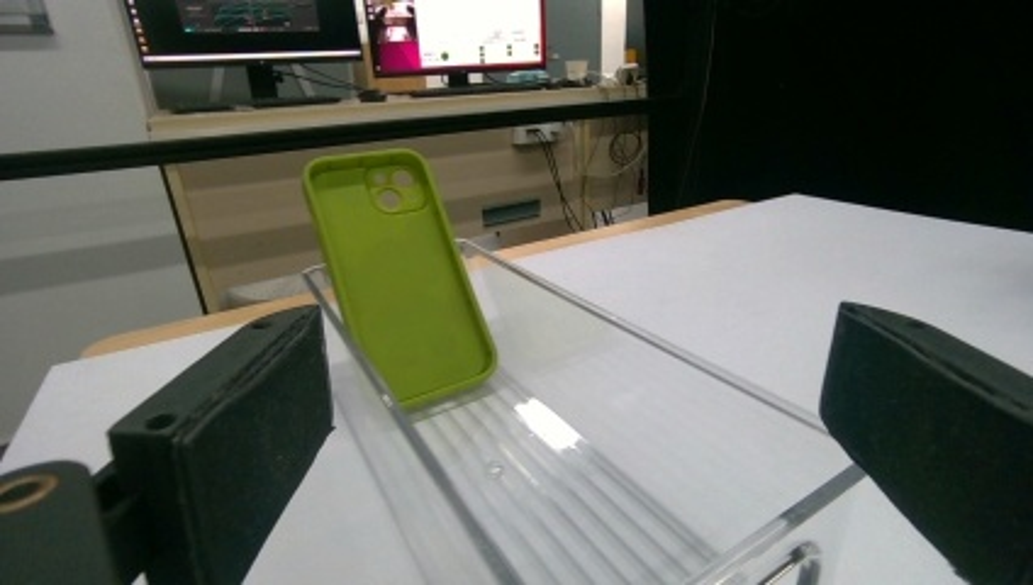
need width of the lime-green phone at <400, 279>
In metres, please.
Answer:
0.075 m
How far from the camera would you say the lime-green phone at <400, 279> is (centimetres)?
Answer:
30.6 cm
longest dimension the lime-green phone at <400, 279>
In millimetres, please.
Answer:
154 mm
